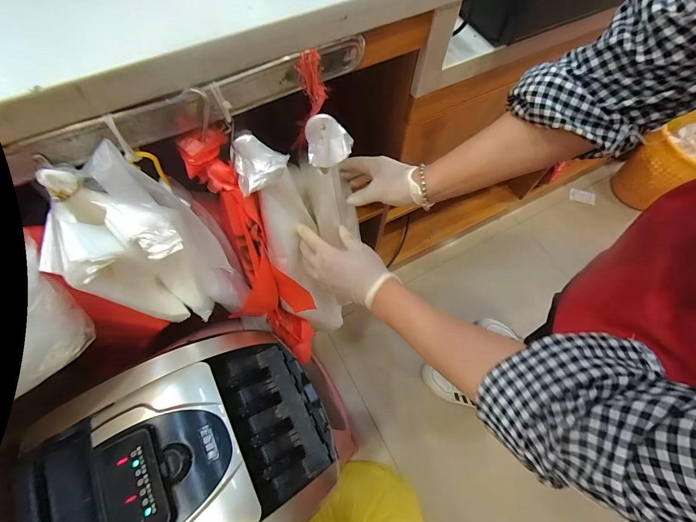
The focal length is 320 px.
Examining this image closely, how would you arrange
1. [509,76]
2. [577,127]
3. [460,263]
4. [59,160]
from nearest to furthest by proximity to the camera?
[59,160]
[577,127]
[509,76]
[460,263]

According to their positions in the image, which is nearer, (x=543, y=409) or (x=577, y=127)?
(x=543, y=409)

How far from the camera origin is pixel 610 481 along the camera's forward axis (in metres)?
0.189

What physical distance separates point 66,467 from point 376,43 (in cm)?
54.7

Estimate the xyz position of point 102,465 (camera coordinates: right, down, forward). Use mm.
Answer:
(-244, 204, 316)

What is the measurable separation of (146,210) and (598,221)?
1328 millimetres

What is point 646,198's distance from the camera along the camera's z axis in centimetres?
105.5

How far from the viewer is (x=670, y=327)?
1.299ft

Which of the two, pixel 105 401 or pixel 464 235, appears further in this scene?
pixel 464 235

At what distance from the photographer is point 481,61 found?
15.41 inches

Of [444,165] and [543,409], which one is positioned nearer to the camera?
[543,409]

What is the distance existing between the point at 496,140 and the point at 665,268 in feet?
1.009

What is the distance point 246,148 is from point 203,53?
0.089 metres

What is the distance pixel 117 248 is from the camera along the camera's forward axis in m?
0.266

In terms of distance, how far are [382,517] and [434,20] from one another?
97.8 cm

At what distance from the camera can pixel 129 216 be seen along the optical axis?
259 mm

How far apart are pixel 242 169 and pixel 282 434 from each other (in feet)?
1.117

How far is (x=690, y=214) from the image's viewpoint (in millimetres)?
419

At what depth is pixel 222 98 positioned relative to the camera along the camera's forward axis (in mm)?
267

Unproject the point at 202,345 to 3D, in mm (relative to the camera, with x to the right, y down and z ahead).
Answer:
(-181, 105, 396)

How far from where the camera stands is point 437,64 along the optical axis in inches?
14.47

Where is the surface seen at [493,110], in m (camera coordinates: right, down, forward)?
(0.225, -0.234, 0.493)

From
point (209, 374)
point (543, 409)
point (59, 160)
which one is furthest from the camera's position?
point (209, 374)
